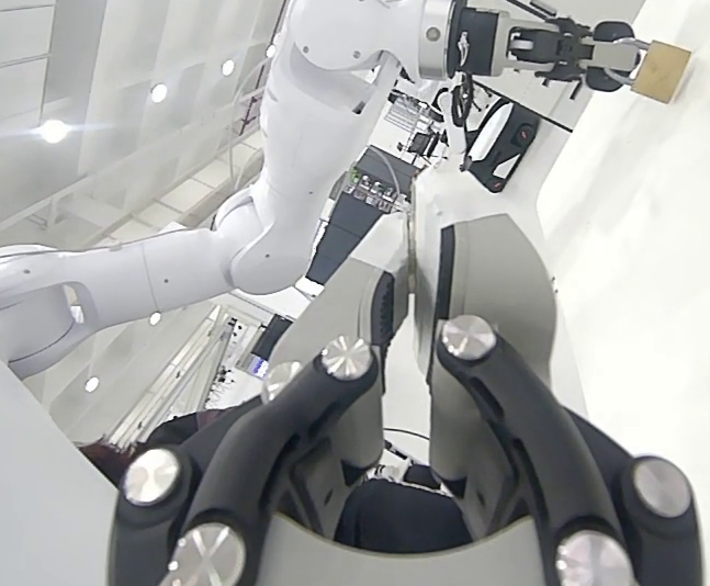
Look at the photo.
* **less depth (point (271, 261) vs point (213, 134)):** point (271, 261)
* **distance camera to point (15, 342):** 56 cm
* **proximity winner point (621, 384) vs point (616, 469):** point (616, 469)
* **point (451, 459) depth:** 10 cm
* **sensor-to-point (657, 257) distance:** 34 cm
